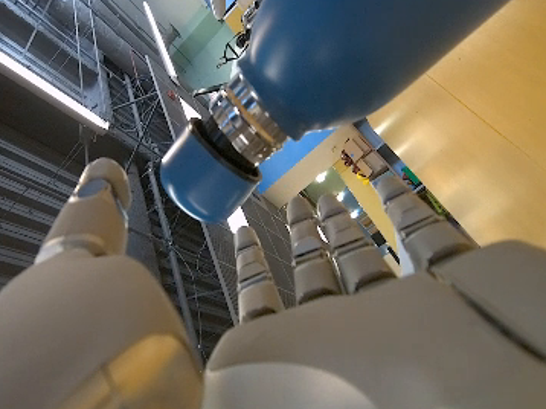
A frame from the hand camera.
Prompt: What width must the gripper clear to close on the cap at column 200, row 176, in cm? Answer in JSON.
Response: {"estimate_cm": 3.8}

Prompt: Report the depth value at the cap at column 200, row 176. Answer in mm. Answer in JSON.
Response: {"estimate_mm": 147}

